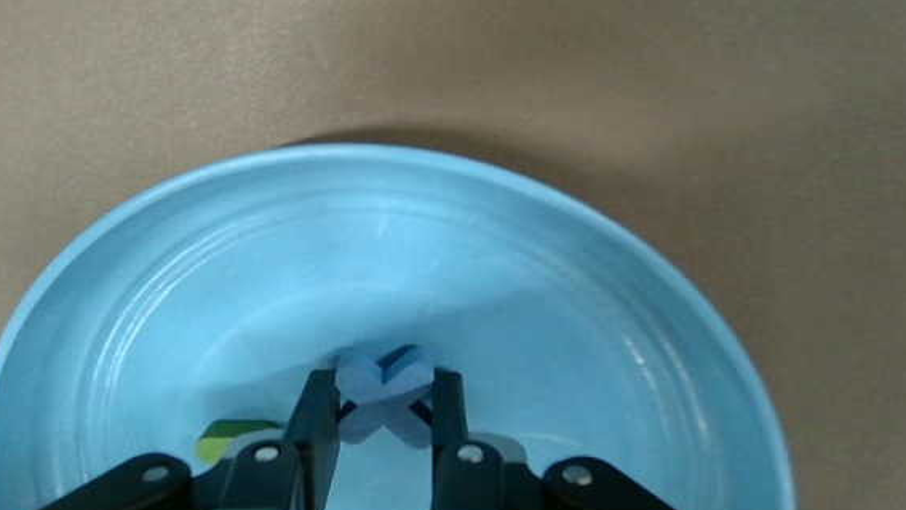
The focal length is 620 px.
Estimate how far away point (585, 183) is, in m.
0.151
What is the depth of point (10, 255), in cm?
16.9
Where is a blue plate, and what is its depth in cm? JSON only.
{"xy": [190, 309], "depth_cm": 16.1}
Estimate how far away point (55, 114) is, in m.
0.157
